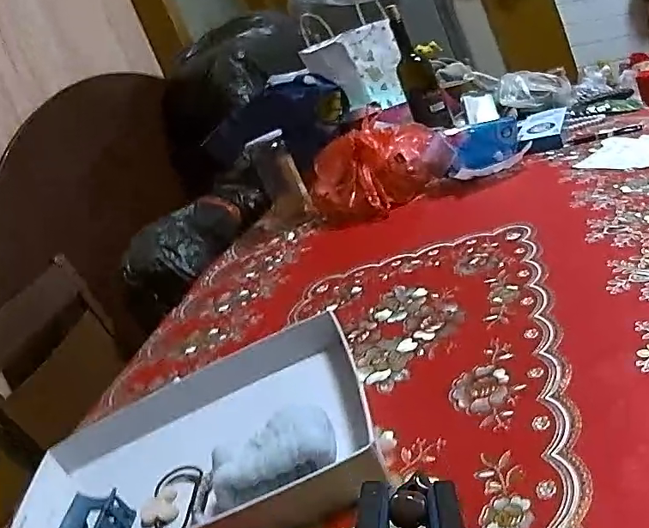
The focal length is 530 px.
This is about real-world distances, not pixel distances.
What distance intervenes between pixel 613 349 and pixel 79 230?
4.284ft

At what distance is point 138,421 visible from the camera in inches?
19.21

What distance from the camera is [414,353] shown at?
1.365 ft

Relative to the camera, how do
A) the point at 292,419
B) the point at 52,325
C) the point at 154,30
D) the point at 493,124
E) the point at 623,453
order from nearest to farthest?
the point at 623,453 < the point at 292,419 < the point at 493,124 < the point at 52,325 < the point at 154,30

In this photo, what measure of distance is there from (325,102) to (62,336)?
75.4 cm

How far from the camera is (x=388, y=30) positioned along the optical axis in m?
1.17

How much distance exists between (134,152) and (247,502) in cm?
144.3

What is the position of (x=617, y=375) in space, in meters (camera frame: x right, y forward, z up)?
(0.182, 0.288, -0.064)

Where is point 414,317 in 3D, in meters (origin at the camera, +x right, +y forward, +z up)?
(0.081, 0.471, -0.048)

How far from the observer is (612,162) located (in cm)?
63.9

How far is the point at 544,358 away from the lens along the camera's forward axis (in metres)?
0.34

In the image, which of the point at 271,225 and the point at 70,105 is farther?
the point at 70,105

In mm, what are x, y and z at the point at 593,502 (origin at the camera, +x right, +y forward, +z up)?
(130, 214, -113)

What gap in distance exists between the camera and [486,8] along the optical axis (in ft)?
8.20

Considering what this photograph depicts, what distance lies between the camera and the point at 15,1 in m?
1.30

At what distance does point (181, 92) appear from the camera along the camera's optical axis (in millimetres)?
1572

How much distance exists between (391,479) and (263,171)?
29.91 inches

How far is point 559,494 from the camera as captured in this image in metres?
0.23

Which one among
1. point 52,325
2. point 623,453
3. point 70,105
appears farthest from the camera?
point 70,105

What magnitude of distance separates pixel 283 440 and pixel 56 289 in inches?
36.64

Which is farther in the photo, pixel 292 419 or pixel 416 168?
pixel 416 168

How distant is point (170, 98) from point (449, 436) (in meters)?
1.59

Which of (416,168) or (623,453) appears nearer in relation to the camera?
(623,453)
